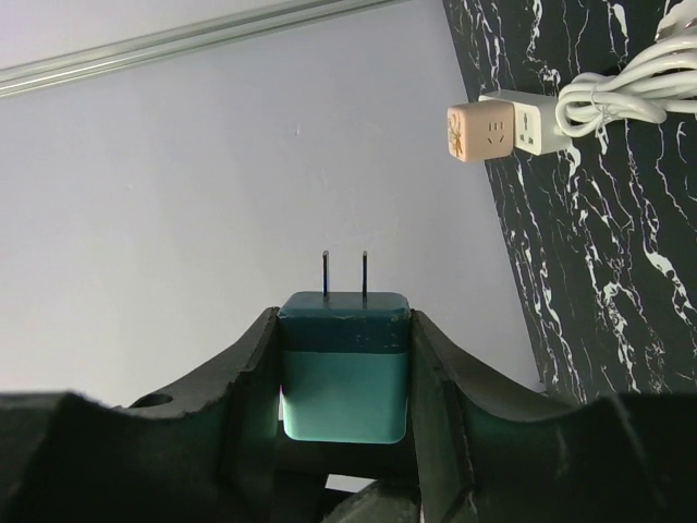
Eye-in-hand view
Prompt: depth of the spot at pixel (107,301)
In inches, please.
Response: 28.6

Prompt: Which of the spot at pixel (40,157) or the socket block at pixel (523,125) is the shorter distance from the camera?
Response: socket block at pixel (523,125)

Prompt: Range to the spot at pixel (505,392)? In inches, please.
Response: 3.1

